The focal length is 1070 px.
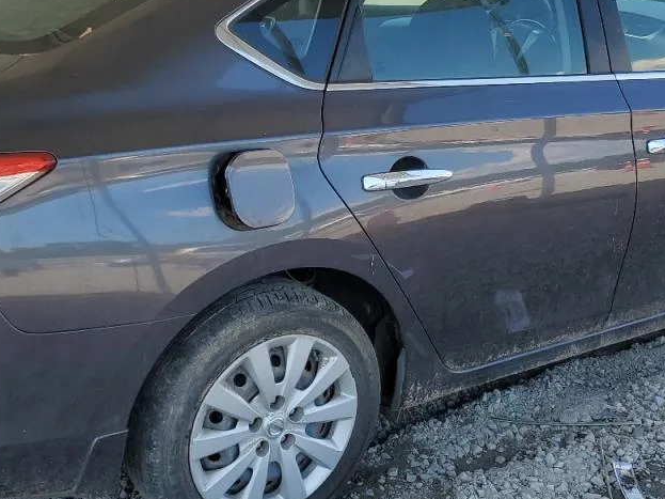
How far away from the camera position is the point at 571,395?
12.2 ft

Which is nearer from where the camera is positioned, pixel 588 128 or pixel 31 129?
pixel 31 129

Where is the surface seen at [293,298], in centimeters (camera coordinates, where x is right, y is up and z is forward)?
(-10, -12, 270)

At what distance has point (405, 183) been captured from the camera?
9.01ft

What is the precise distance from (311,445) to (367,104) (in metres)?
0.91

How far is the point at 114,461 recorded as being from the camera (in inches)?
102

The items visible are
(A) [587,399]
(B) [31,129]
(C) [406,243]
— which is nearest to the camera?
(B) [31,129]

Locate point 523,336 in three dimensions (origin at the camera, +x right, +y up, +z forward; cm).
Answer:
(58, -26, 323)

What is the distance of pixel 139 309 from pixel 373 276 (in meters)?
0.65

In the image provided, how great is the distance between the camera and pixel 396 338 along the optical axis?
302 cm

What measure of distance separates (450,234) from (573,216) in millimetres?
462

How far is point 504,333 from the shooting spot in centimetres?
317

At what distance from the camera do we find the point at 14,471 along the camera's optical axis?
247 centimetres

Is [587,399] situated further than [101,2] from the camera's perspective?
Yes

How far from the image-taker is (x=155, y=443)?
261 centimetres

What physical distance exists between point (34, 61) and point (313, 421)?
1157mm

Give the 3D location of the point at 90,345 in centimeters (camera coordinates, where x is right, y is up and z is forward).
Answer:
(-54, -21, 241)

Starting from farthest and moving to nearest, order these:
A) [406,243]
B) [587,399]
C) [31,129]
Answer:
[587,399] > [406,243] > [31,129]

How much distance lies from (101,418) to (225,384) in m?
0.32

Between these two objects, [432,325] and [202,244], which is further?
[432,325]

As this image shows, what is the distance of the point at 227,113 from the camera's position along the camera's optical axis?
2.49m

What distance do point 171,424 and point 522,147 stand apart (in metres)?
1.21

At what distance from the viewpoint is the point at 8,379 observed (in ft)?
7.70
